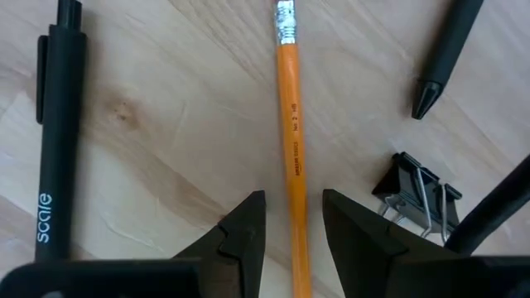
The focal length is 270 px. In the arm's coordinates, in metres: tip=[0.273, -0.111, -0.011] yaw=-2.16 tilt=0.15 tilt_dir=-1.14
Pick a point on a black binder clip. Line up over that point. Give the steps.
Black binder clip: at (417, 199)
Going straight down, the gripper lands at: (291, 198)
Gap right in the picture: about 0.045 m
Gap up in the picture: about 0.003 m
Picture right, in the arm's axes = (cos(yaw), sin(yaw)) = (cos(-2.16), sin(-2.16)) = (-0.556, -0.831)
Picture up, in the arm's axes = (-sin(yaw), cos(yaw)) = (0.831, -0.556)
Move = gap right * picture right + gap up * picture up = 0.045 * (-0.556, -0.831) + 0.003 * (0.831, -0.556) = (-0.023, -0.039) m
Goal = tip + move = (0.273, -0.111) + (-0.023, -0.039) = (0.250, -0.150) m
Length of the move = sqrt((-0.023)^2 + (-0.039)^2) = 0.045 m
Lined up to begin with (within 0.02 m)? 0.045 >= 0.02, so no
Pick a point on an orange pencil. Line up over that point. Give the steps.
Orange pencil: at (291, 149)
Going straight down, the gripper lands at: (291, 198)
Gap right in the picture: about -0.001 m
Gap up in the picture: about 0.022 m
Picture right, in the arm's axes = (cos(yaw), sin(yaw)) = (cos(-2.16), sin(-2.16)) = (-0.556, -0.831)
Picture up, in the arm's axes = (-sin(yaw), cos(yaw)) = (0.831, -0.556)
Move = gap right * picture right + gap up * picture up = -0.001 * (-0.556, -0.831) + 0.022 * (0.831, -0.556) = (0.019, -0.011) m
Goal = tip + move = (0.273, -0.111) + (0.019, -0.011) = (0.292, -0.122) m
Length of the move = sqrt(0.019^2 + (-0.011)^2) = 0.022 m
Lined up to begin with (within 0.02 m)? 0.022 >= 0.02, so no
